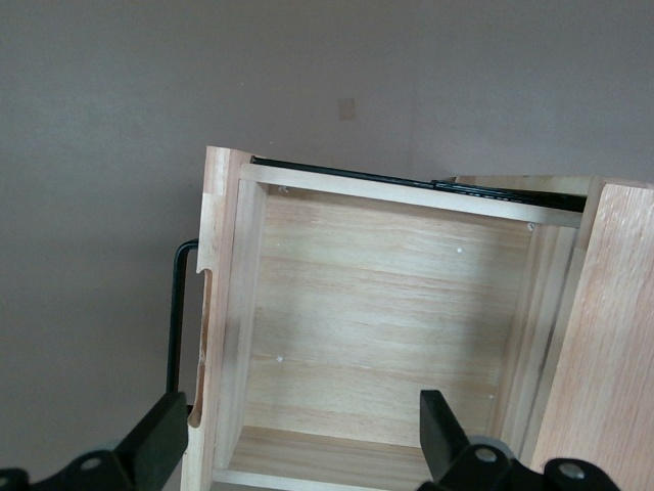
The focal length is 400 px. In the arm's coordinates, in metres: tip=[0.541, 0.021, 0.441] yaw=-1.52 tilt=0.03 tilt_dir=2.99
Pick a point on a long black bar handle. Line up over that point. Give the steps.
Long black bar handle: pixel (189, 246)
Where the gripper would land: (318, 258)
Error right in the image ≈ -0.107 m
Error up in the image ≈ 0.023 m
Image right, in the arm's axes = (cos(yaw), sin(yaw)) = (cos(-1.52), sin(-1.52)) = (0.051, -0.999)
Image up, in the arm's axes = (-sin(yaw), cos(yaw)) = (0.999, 0.051)
Move = error right · image right + error up · image up = -0.107 · (0.051, -0.999) + 0.023 · (0.999, 0.051) = (0.018, 0.108) m
New position = tip + move = (0.541, 0.021) + (0.018, 0.108) = (0.559, 0.129) m
Distance to move = √(0.018² + 0.108²) = 0.109 m
Lined up before moving (within 0.02 m)? 0.109 ≥ 0.02, so no
